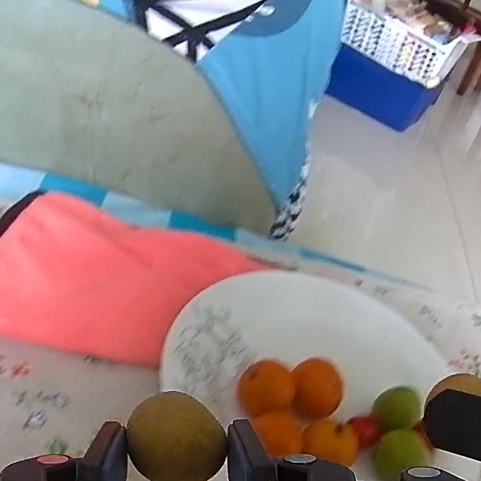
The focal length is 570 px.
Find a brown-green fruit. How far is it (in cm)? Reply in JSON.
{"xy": [174, 440], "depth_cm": 14.1}
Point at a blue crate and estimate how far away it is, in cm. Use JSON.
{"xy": [378, 92], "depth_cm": 166.8}
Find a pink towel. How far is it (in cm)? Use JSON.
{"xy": [72, 278], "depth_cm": 33.4}
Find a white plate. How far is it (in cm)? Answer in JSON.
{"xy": [285, 316], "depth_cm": 36.8}
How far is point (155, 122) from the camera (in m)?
0.44
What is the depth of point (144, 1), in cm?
37.4
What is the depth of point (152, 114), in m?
0.43
